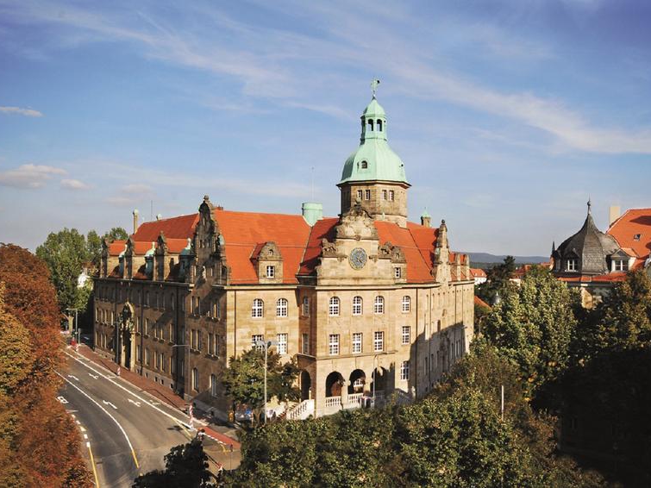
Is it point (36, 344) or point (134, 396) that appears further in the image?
point (134, 396)

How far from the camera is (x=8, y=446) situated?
27.3m

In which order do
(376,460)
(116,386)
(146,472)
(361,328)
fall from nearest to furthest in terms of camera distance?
(376,460), (146,472), (361,328), (116,386)

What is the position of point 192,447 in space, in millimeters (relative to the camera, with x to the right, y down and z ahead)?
(-6224, 9520, 26372)

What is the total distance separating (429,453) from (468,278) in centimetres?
5359

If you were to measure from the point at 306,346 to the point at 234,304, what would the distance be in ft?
24.2

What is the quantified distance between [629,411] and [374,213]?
3562 centimetres

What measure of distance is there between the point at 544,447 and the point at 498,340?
17.8m

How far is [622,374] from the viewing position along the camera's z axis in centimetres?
4002

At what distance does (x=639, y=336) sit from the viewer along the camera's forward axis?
133 feet

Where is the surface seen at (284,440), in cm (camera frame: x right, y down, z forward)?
(-177, 858, 2463)

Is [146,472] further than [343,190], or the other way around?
[343,190]

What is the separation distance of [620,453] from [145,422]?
38680mm

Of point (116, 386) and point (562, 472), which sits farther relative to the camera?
point (116, 386)

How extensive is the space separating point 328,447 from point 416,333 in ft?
108

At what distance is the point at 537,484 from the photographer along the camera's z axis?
23.4 m

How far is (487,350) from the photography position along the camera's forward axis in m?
41.2

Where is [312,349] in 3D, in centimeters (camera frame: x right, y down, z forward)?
(-113, 924, 4924)

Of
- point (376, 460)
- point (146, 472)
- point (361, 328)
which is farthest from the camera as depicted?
point (361, 328)

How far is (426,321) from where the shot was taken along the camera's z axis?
190 ft

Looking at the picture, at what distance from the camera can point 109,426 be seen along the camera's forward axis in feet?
158

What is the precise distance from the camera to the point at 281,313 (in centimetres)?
5098

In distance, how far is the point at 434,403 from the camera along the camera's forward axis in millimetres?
27294
